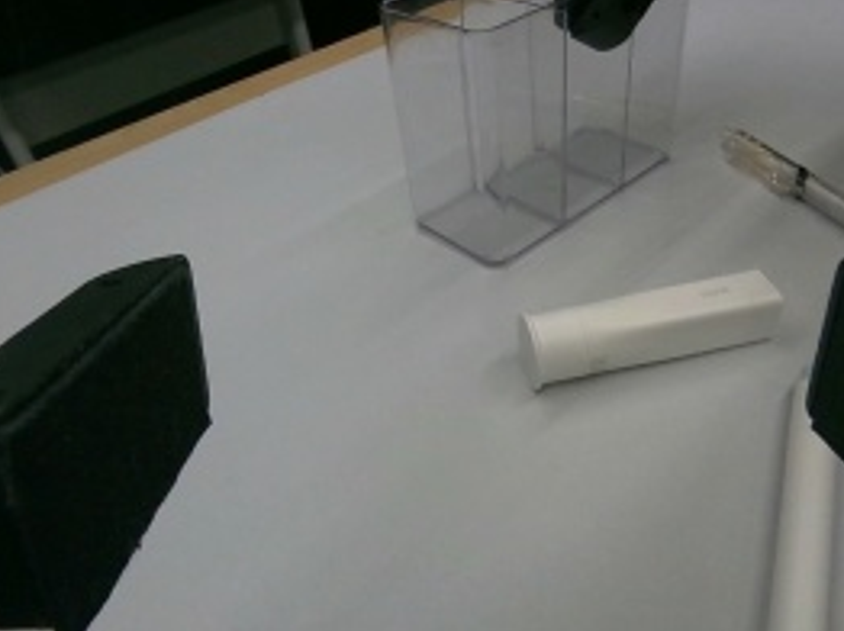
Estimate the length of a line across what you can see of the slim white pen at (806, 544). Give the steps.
Actual span ≈ 1.3 cm
Opposite edges: (778, 542), (829, 546)
Apparent span = √((829 - 778)² + (546 - 542)²) = 51 px
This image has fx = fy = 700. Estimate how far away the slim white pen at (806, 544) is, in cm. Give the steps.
Distance from the camera = focal length × actual span / apparent span = 700 × 1.3 / 51 = 17.8 cm
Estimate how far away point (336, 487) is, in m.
0.226
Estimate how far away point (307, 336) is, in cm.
28.7
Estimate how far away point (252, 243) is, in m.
0.347
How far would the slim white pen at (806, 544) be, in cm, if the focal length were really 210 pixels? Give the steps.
Distance from the camera = focal length × actual span / apparent span = 210 × 1.3 / 51 = 5.4 cm
